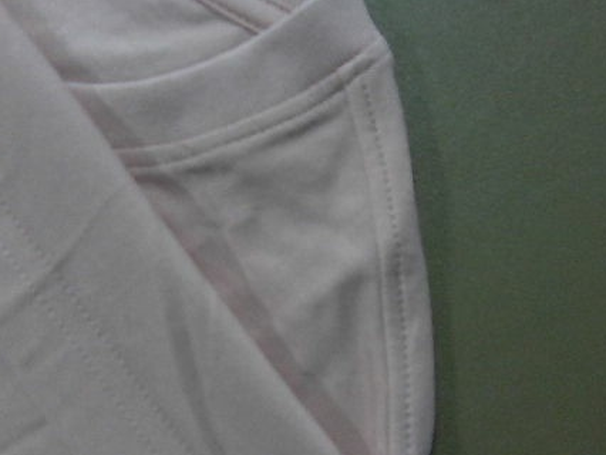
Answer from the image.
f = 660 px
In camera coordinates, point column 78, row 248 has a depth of 157 mm.
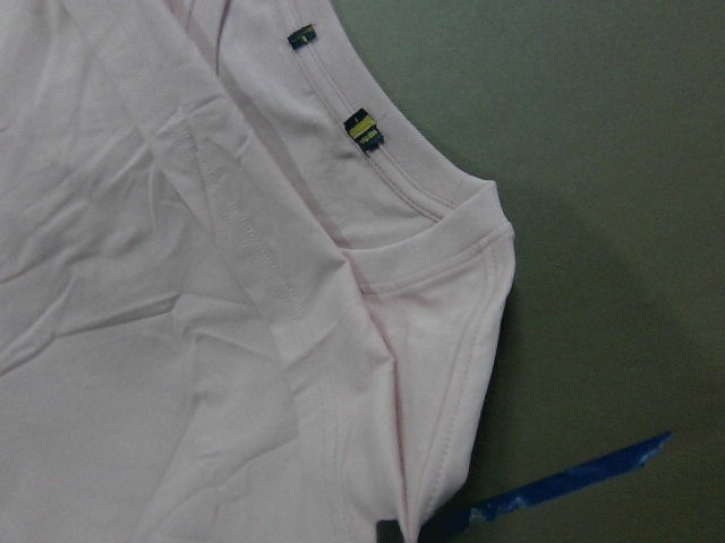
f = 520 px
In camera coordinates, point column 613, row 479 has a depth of 224 mm.
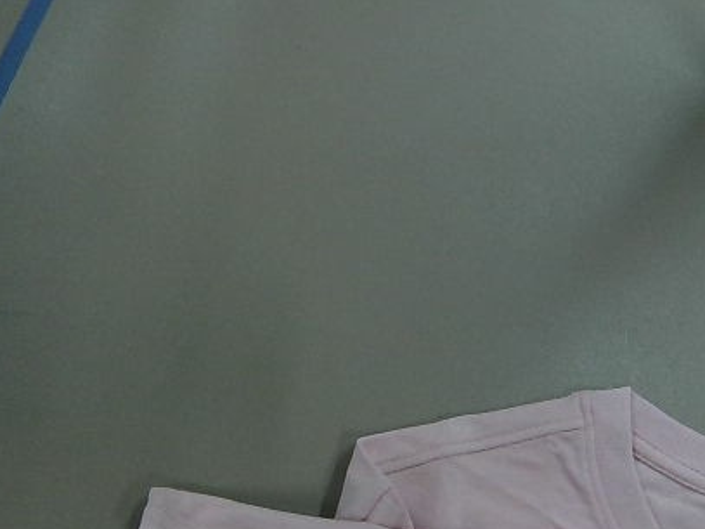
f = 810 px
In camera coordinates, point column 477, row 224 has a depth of 366 mm.
